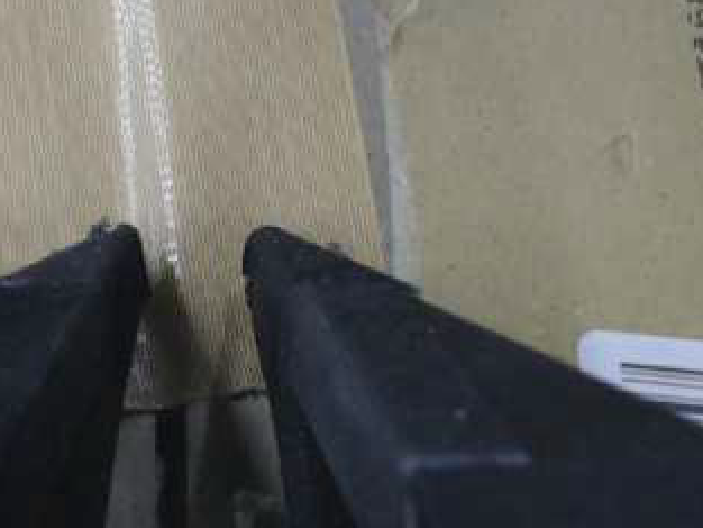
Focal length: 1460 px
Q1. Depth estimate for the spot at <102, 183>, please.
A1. around 7.0 in

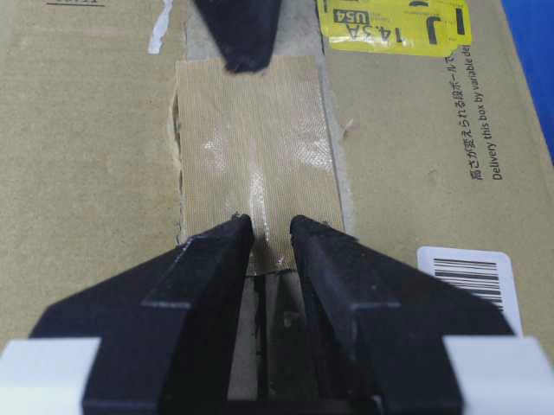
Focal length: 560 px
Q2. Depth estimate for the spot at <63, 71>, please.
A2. around 7.8 in

